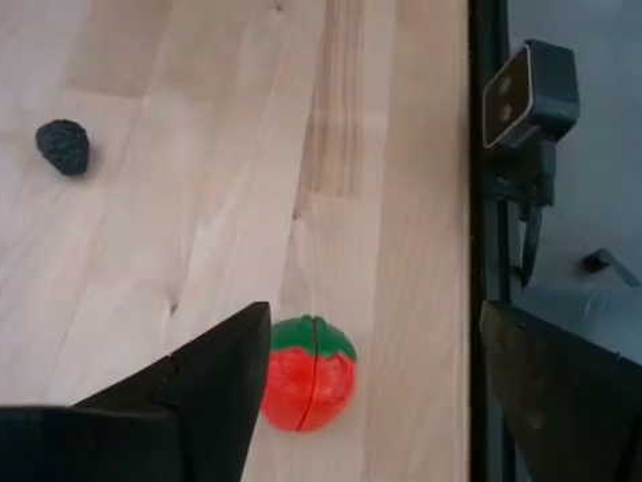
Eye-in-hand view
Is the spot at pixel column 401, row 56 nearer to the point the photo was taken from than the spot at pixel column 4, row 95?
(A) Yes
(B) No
(B) No
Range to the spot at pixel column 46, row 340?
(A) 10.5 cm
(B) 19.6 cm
(B) 19.6 cm
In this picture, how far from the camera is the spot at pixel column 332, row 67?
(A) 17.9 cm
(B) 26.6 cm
(B) 26.6 cm
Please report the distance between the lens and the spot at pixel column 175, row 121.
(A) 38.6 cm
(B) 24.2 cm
(B) 24.2 cm
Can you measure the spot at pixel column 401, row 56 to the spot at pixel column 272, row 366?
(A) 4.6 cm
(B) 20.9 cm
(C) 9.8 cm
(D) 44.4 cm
(B) 20.9 cm
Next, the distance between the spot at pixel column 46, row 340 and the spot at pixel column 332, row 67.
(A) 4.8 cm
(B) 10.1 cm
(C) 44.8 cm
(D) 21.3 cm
(D) 21.3 cm
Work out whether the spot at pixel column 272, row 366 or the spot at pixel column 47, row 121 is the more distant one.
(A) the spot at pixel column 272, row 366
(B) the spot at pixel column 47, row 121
(B) the spot at pixel column 47, row 121
